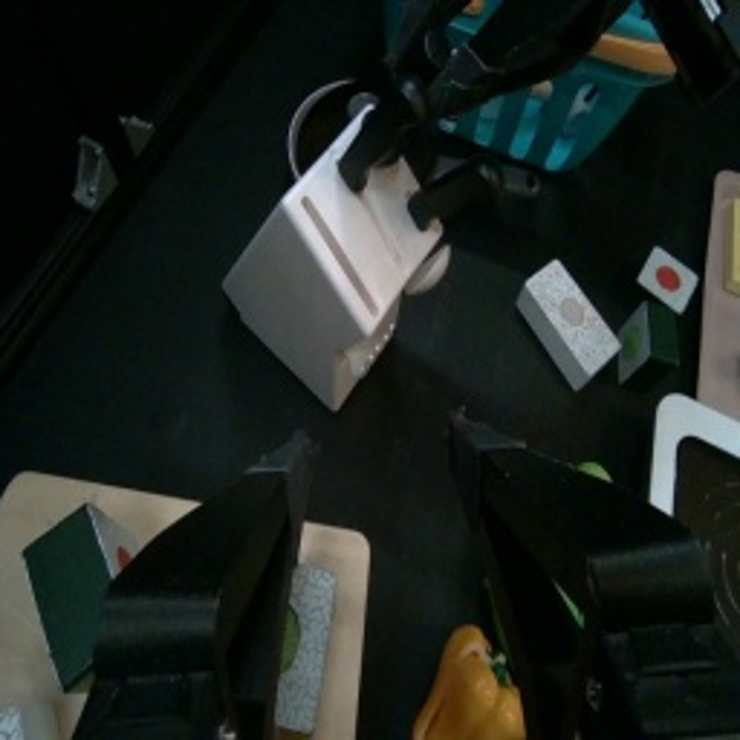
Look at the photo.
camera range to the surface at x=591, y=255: 0.405 m
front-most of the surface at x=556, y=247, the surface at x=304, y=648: The surface at x=304, y=648
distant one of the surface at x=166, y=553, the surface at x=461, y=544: The surface at x=461, y=544
